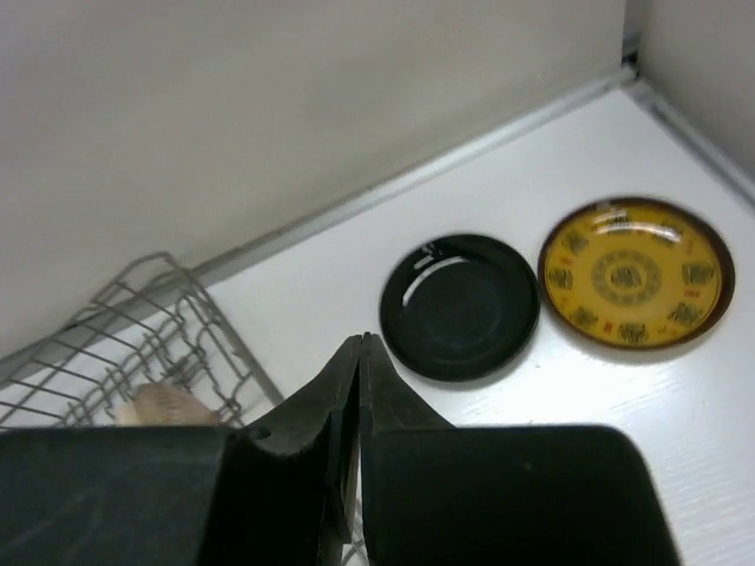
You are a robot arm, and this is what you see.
* **required lateral move for the yellow patterned plate at pixel (635, 280):** right
* **the glossy black plate at pixel (460, 307) L/R:** right
* **end effector to the yellow patterned plate at pixel (635, 280) axial:** 0.170 metres
* **distance from camera to the glossy black plate at pixel (460, 307):** 0.423 metres
